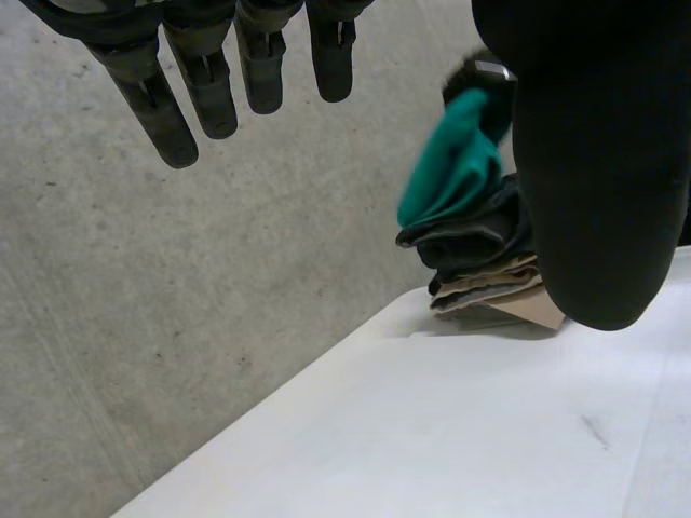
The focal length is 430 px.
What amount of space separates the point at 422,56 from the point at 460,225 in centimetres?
83.8

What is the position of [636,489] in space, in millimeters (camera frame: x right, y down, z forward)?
(196, 153, 284)

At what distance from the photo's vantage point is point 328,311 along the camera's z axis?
0.833 m

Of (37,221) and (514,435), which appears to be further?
(37,221)

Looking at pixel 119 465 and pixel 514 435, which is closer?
pixel 514 435

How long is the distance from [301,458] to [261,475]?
5.0 cm

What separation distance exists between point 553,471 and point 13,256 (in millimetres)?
628

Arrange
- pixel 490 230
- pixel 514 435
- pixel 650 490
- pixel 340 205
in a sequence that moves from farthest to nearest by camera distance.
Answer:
1. pixel 340 205
2. pixel 490 230
3. pixel 514 435
4. pixel 650 490

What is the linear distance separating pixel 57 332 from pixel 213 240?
0.253 meters

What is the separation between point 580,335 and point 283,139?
60.9 centimetres

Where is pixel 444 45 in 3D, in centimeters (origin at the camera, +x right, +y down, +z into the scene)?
(29.6, -65.7, 127.5)

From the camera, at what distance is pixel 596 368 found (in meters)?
0.422

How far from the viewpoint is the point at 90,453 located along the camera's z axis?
54.1 cm

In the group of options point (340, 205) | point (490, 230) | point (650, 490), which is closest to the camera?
point (650, 490)

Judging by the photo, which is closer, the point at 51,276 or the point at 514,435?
the point at 514,435

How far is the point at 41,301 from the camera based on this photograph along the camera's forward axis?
0.532 meters

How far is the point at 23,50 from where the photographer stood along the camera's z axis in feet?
1.834

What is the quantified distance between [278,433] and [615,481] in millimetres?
399

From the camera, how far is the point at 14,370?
50.4 cm

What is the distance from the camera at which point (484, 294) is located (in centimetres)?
56.6

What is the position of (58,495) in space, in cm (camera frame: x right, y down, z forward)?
(-35.2, 28.6, 51.4)

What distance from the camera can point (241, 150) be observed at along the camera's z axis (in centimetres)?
75.7

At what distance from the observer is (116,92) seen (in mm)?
629
